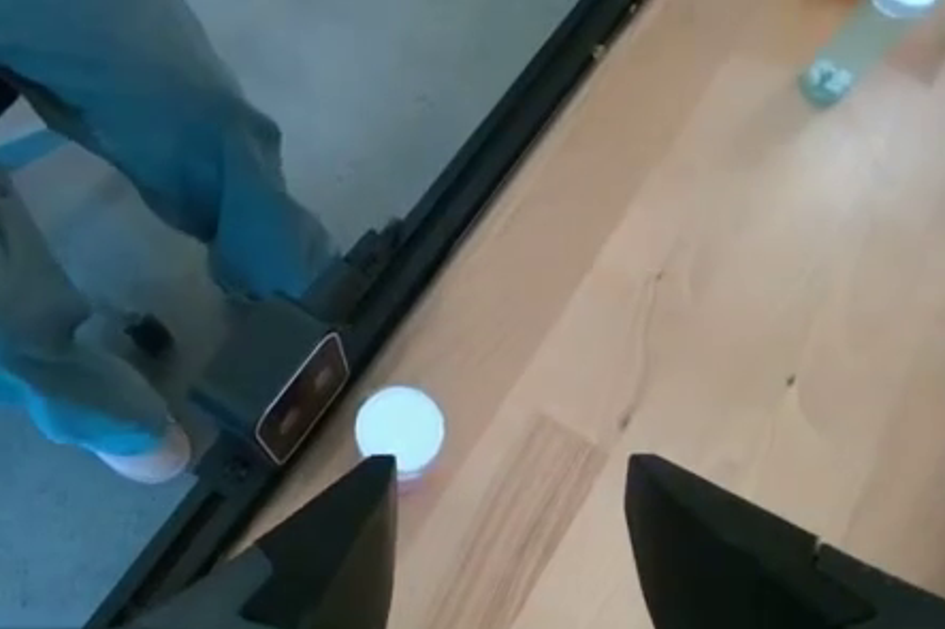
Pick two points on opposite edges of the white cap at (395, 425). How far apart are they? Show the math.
Actual size ≈ 2.7 cm
Opposite edges: (363, 404), (438, 453)
Apparent size = √((438 − 363)² + (453 − 404)²) = 90 px
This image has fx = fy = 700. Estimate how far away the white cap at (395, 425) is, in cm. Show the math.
Depth = focal length × actual size ÷ apparent size = 700 × 2.7 ÷ 90 = 21.0 cm
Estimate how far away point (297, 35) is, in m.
1.295
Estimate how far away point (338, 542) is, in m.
0.077
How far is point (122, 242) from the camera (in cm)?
104.7
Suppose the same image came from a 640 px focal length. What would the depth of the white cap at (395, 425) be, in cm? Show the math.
Depth = focal length × actual size ÷ apparent size = 640 × 2.7 ÷ 90 = 19.2 cm
